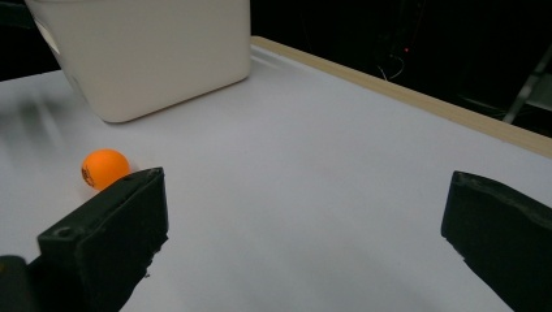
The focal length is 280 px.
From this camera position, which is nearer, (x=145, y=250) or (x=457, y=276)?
(x=145, y=250)

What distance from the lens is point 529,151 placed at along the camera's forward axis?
315 mm

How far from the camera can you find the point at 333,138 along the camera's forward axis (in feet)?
1.112

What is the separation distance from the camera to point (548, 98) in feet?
4.017

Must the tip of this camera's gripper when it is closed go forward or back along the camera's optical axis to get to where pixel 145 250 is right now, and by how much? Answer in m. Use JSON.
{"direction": "back", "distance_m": 0.037}

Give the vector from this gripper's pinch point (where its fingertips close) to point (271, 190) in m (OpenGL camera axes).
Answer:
(-0.013, -0.027, -0.161)

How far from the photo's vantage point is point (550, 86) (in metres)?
1.226

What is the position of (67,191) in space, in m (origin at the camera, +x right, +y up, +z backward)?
(-0.203, -0.035, -0.274)

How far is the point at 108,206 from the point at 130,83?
324 millimetres

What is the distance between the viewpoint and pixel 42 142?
0.338 meters

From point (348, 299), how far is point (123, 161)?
0.228m

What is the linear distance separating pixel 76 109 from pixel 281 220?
0.348 meters

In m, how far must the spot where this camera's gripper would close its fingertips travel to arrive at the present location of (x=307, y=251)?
0.130

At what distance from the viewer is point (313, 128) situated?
0.358 meters

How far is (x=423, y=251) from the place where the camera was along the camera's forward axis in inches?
8.62

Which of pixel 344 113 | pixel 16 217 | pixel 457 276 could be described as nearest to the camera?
pixel 457 276

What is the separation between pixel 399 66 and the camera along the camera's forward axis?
5.278 feet

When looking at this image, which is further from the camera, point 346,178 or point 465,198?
point 346,178

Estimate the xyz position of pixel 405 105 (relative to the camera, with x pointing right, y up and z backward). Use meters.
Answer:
(0.183, 0.071, -0.398)

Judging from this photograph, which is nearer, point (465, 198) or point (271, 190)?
point (465, 198)

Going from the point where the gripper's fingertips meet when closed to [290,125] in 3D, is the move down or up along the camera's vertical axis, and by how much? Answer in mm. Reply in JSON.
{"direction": "up", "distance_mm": 46}

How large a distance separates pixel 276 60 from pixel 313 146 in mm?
273

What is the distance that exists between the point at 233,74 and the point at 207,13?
0.099m

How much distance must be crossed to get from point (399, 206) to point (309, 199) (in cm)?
8.1

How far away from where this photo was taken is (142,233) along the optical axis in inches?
2.94

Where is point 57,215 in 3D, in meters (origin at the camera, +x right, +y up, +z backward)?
(-0.195, -0.053, -0.251)

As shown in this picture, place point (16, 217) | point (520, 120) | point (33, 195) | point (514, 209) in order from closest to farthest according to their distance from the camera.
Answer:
point (514, 209)
point (16, 217)
point (33, 195)
point (520, 120)
